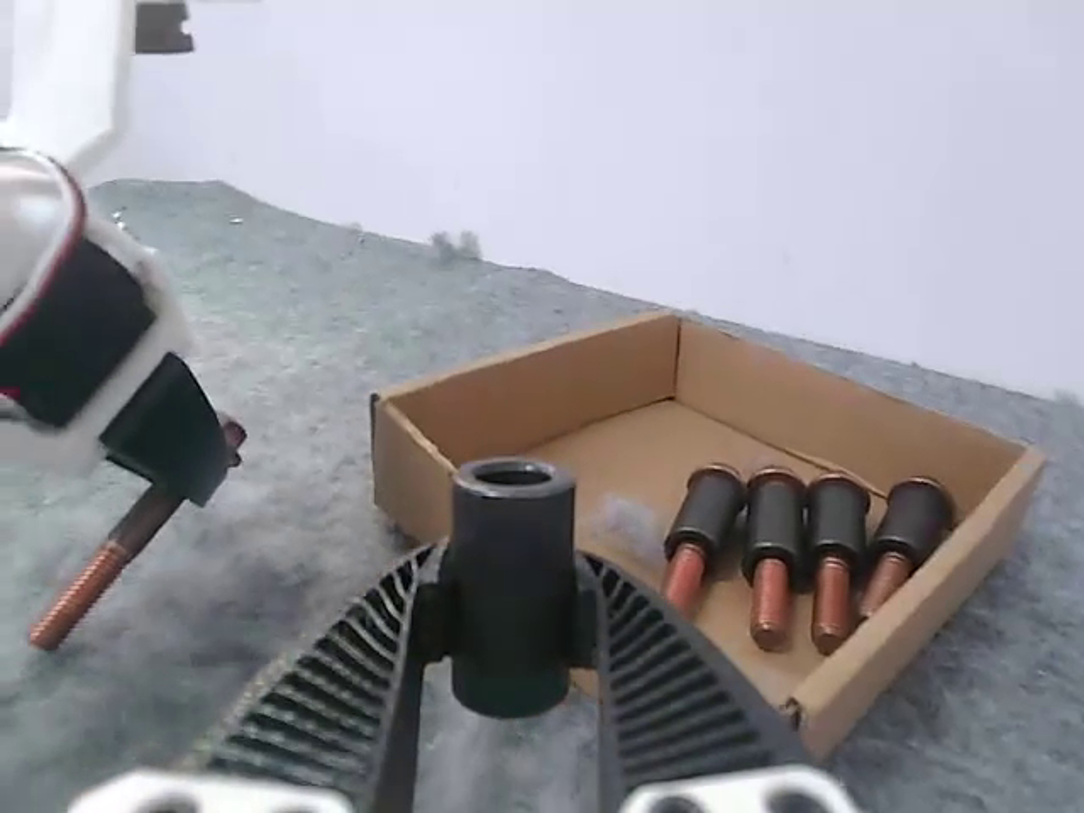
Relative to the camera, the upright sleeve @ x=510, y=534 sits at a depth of 108 mm.
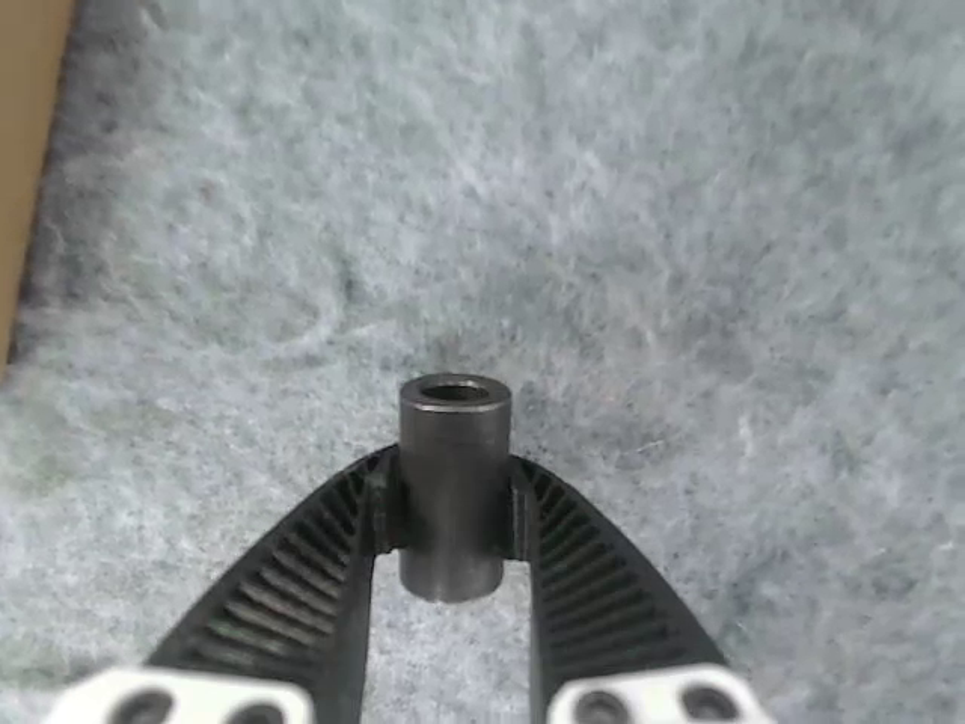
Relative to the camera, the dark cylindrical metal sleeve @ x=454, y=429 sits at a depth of 109 mm.
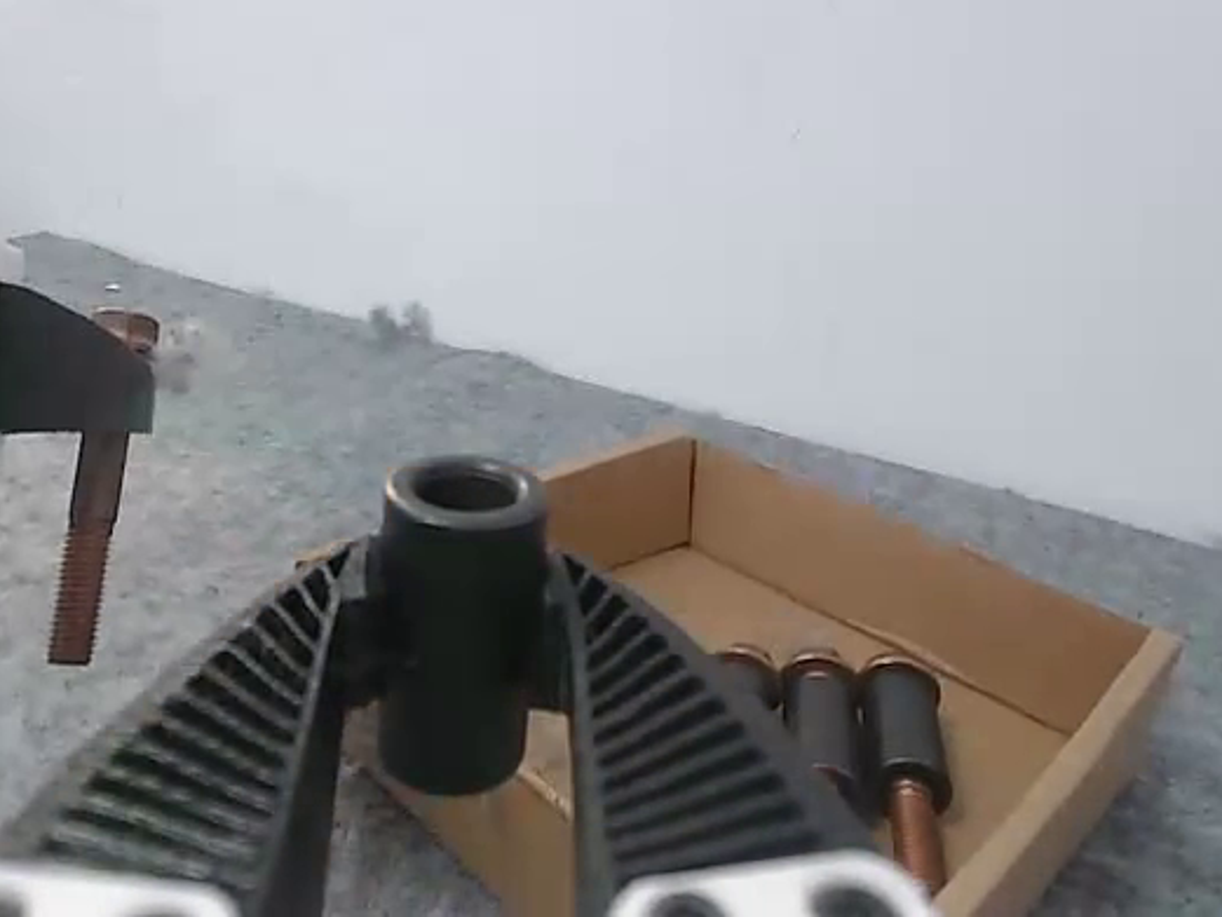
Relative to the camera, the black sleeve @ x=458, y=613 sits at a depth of 111 mm.
